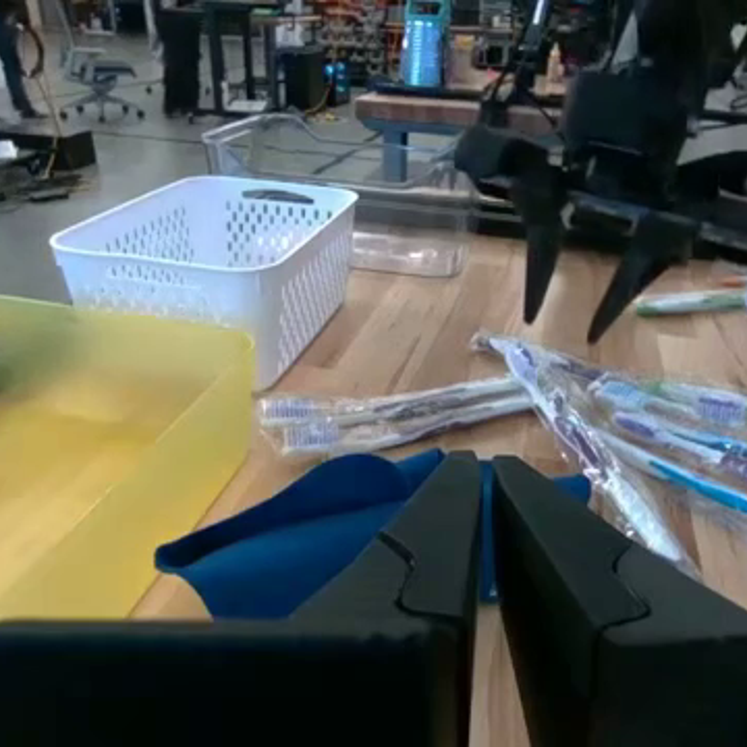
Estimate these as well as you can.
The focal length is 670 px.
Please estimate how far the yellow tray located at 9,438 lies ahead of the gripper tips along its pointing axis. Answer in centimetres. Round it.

24cm

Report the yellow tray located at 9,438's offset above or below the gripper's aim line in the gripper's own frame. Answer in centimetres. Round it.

down 10cm

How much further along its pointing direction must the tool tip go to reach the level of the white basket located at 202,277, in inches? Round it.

12in

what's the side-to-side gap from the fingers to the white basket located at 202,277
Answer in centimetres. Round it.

left 14cm

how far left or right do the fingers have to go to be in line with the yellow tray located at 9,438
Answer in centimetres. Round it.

left 25cm

